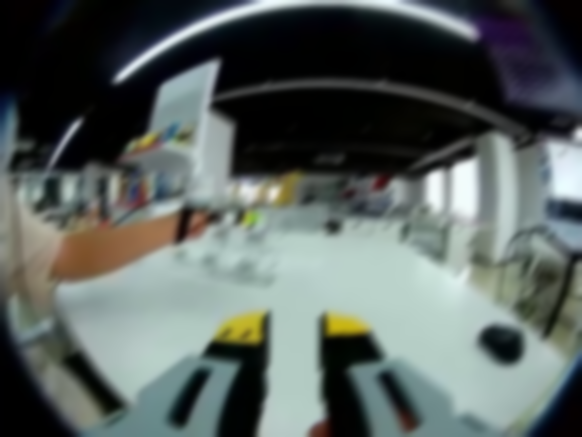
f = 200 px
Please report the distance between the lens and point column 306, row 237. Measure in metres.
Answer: Point column 306, row 237 has a depth from the camera of 1.131 m.
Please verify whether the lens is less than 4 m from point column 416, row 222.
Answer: Yes.
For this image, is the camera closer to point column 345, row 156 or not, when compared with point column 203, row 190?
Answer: No.
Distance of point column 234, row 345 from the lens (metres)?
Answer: The estimated depth of point column 234, row 345 from the camera is 0.074 m.
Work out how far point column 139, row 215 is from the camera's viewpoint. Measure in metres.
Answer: Point column 139, row 215 lies at roughly 0.958 m from the camera.
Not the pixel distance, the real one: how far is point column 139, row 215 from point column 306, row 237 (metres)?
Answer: The distance separating point column 139, row 215 and point column 306, row 237 is roughly 1.037 m.
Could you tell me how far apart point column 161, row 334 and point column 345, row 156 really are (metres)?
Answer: The Euclidean distance from point column 161, row 334 to point column 345, row 156 measures 5.737 m.
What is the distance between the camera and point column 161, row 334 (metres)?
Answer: The scene depth at point column 161, row 334 is 0.214 m.
